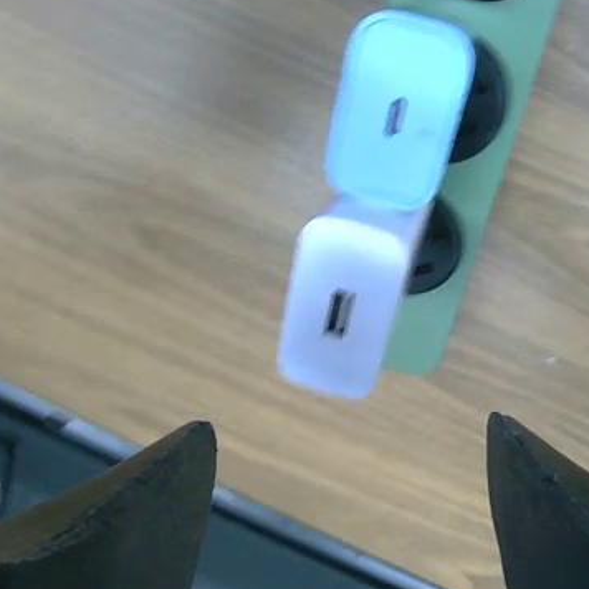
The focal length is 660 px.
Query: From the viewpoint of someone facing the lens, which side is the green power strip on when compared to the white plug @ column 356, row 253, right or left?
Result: left
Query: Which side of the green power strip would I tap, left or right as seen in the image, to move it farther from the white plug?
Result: left
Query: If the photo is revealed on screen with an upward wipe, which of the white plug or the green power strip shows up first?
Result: the white plug
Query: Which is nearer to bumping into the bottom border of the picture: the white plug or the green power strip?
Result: the white plug
